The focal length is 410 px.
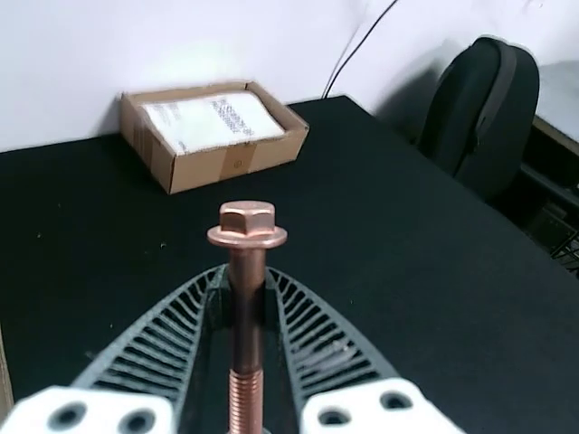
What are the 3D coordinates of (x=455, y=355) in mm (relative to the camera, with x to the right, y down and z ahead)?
(155, 128, 382)

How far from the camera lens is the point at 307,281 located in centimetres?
39.5

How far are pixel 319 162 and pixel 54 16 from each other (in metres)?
0.33

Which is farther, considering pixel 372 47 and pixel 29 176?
pixel 372 47

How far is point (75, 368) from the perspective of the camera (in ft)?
0.91

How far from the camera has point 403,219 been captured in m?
0.52

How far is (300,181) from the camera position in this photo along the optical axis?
1.676ft

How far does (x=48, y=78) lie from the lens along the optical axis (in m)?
0.38

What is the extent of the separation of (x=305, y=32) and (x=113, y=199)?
0.35 metres

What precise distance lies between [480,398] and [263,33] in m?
0.47

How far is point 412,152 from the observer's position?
65.5cm

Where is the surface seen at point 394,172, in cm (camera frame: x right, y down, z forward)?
(15.4, -6.7, 59.4)

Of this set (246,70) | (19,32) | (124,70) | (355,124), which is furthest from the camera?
(355,124)

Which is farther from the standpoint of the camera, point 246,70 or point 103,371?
point 246,70

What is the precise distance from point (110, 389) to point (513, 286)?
504 mm

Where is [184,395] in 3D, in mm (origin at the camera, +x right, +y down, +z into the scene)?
(-20, 34, 78)

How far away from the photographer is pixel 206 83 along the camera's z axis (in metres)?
0.52

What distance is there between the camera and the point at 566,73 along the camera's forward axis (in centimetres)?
137.5

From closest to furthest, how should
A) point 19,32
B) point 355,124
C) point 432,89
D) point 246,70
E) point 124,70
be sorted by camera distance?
point 19,32
point 124,70
point 246,70
point 355,124
point 432,89

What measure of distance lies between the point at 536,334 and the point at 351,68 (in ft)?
1.59

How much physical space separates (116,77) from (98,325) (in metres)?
0.26

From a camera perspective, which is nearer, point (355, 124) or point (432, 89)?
point (355, 124)

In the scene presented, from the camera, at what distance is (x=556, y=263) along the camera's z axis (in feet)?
1.78
